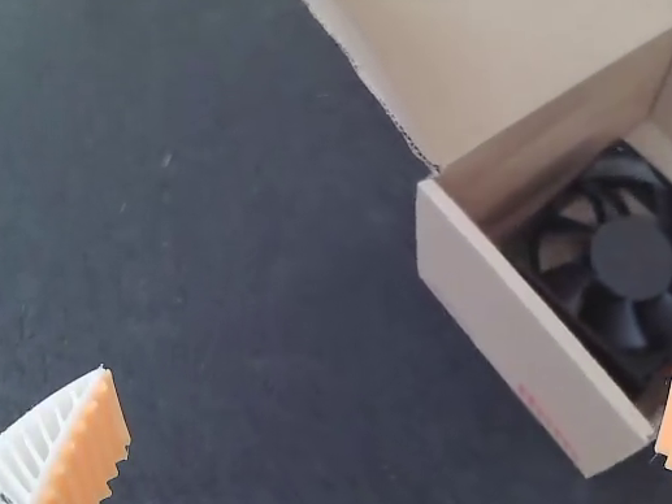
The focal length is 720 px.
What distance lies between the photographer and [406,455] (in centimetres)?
30.7

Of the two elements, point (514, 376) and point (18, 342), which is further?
point (18, 342)

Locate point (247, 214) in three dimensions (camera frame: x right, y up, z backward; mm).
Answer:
(-46, 19, -368)

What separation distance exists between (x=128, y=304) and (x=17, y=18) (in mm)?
276

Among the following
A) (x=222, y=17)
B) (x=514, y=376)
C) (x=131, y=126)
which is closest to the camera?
(x=514, y=376)

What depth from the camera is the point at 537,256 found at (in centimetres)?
31.7

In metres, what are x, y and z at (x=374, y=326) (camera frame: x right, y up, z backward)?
(0.018, -0.035, -0.335)

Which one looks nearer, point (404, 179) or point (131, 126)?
point (404, 179)

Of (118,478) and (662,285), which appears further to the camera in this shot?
(118,478)

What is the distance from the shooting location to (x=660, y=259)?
268 millimetres

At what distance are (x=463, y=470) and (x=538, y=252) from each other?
4.12 inches

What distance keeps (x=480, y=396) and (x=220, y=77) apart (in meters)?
0.238

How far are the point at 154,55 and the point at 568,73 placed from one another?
0.871 ft

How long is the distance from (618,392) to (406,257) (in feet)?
0.486

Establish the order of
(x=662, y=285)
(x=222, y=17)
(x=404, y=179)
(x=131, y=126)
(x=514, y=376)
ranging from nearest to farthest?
1. (x=662, y=285)
2. (x=514, y=376)
3. (x=404, y=179)
4. (x=131, y=126)
5. (x=222, y=17)

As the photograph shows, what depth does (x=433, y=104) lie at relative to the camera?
263mm

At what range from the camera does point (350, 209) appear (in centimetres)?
36.4

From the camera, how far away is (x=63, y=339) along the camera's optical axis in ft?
1.134

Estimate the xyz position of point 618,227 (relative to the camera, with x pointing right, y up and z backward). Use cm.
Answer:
(11.5, 1.0, -27.6)

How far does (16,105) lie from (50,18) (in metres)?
0.083

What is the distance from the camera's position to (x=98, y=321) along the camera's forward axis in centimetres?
34.9

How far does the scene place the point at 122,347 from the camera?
0.341m

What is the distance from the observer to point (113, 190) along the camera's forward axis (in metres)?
0.383
